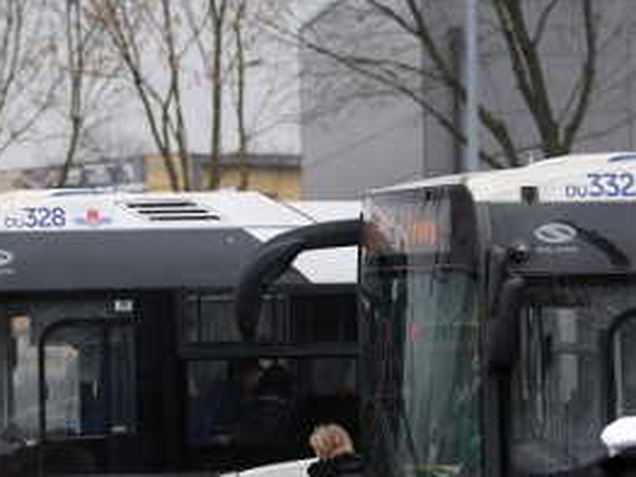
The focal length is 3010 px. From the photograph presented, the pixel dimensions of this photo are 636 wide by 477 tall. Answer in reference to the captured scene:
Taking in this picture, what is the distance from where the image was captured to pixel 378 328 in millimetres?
16090

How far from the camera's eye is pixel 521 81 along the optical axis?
1298 inches

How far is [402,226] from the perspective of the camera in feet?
52.3

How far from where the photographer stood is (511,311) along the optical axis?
14.7 metres

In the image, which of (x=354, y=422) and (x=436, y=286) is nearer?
(x=436, y=286)

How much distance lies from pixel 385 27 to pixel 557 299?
93.2ft

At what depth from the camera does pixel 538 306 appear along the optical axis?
50.4ft

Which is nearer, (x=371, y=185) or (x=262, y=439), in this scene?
(x=262, y=439)

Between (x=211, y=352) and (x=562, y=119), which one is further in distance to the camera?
(x=562, y=119)

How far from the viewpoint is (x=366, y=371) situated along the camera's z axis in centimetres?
1616

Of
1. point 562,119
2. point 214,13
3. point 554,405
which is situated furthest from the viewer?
point 562,119

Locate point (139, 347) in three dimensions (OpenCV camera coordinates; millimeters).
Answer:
(-1132, 688, 18977)

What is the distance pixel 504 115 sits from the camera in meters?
43.4

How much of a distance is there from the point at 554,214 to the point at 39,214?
4526 mm

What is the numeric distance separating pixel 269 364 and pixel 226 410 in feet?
1.40

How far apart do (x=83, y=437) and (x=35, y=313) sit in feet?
2.72

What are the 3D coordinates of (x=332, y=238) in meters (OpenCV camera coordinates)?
(0.08, 0.00, 16.91)

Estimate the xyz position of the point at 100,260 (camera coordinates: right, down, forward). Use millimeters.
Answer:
(-1378, 137, 18999)

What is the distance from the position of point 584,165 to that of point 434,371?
1.38 metres

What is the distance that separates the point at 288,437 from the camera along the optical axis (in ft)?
62.8

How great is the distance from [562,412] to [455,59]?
24.9m

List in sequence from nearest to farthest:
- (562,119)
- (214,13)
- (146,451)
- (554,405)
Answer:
(554,405) < (146,451) < (214,13) < (562,119)

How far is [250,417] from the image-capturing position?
1914 cm
